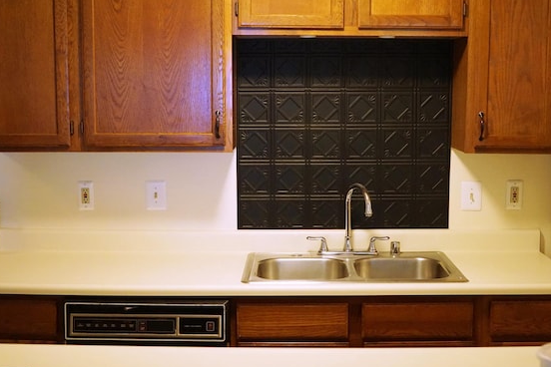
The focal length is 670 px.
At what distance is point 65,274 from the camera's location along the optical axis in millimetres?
2660

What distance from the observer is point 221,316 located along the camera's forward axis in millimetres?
2480

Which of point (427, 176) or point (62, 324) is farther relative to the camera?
point (427, 176)

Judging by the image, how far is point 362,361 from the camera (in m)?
1.61

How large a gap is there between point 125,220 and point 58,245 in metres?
0.32

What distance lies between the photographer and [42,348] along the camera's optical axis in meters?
1.70

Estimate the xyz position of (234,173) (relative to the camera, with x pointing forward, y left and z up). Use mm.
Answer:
(3017, 186, 47)

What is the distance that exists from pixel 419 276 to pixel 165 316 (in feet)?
3.68

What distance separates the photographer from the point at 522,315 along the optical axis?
8.26 feet

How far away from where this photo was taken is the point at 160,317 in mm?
2492

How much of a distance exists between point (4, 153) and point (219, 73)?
3.66ft

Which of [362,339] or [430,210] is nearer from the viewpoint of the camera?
[362,339]

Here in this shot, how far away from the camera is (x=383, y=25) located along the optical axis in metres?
2.61

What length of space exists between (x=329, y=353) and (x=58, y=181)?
1.83 m

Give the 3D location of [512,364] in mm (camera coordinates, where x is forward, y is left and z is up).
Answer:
(1576, -558, -426)

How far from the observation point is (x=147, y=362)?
161cm

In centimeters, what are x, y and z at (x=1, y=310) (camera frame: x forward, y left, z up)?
(256, 104, -48)

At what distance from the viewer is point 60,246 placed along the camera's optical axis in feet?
9.95

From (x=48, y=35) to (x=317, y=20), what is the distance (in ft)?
3.45

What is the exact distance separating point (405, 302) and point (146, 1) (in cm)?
152
